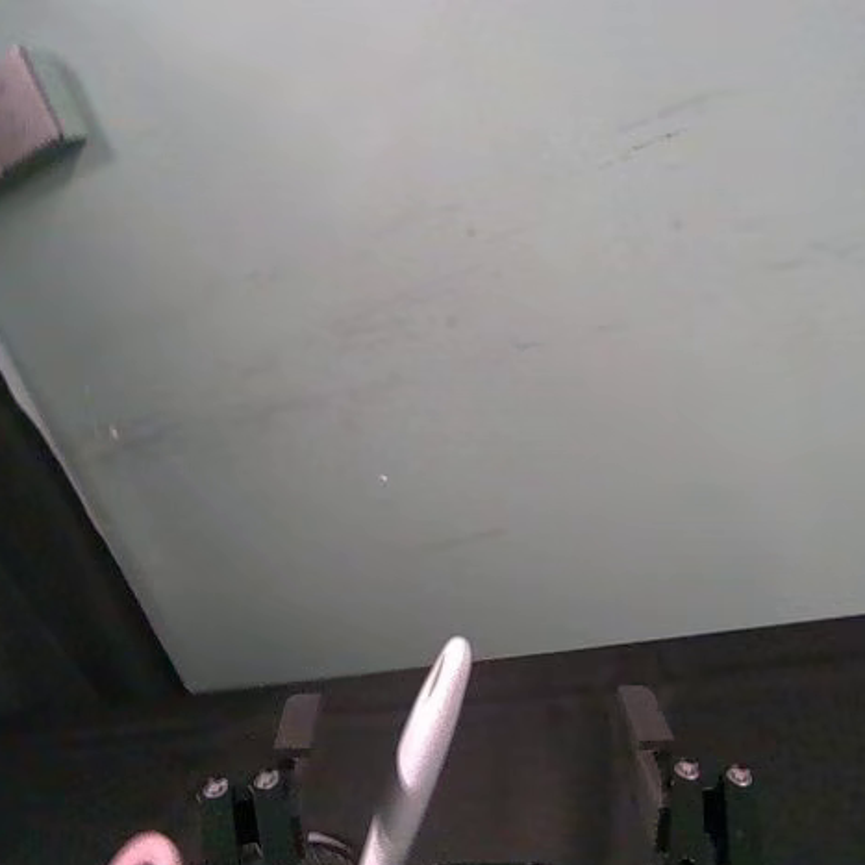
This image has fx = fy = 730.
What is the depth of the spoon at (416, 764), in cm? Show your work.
Real size ≈ 1.1 cm
Edge pixels: (396, 757), (440, 773)
Size in the image = sqrt((440 - 396)^2 + (773 - 757)^2) = 47 px
Distance from the camera = focal length * real size / size in the image = 730 * 1.1 / 47 = 17.1 cm
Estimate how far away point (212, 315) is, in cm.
78.4
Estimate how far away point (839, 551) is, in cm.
67.4
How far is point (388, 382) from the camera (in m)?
0.75
